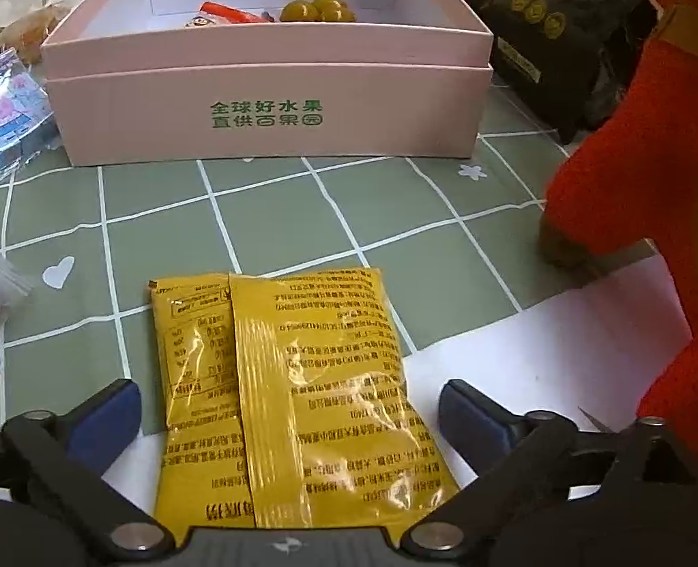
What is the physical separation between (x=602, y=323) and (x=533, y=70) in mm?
158

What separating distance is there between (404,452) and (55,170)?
208 millimetres

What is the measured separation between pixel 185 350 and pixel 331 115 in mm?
122

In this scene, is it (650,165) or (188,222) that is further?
(188,222)

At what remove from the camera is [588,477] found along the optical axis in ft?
0.266

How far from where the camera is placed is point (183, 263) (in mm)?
186

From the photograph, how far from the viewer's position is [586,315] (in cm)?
18.6

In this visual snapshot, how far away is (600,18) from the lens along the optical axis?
0.211 metres

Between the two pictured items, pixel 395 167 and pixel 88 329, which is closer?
pixel 88 329

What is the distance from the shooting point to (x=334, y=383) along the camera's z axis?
5.24 inches

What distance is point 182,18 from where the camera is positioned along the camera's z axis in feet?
1.074

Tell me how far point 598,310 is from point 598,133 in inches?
2.72

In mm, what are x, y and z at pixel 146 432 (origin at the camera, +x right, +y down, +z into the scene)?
(-61, 47, 143)

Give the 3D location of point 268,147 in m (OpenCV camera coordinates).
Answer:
(-0.036, -0.062, 0.225)

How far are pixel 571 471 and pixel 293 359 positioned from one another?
0.081 m

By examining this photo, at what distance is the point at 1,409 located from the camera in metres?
0.138

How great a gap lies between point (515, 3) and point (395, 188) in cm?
16.0

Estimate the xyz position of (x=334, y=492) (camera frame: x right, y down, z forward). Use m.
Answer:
(-0.002, 0.050, 0.115)

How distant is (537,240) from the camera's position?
0.685 ft

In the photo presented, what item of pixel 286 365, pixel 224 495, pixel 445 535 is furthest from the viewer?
pixel 286 365

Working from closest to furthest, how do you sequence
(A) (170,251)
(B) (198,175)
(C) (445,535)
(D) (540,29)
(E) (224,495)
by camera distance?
(C) (445,535)
(E) (224,495)
(A) (170,251)
(B) (198,175)
(D) (540,29)

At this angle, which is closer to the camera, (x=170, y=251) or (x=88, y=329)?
(x=88, y=329)

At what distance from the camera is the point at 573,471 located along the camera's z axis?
0.080 meters
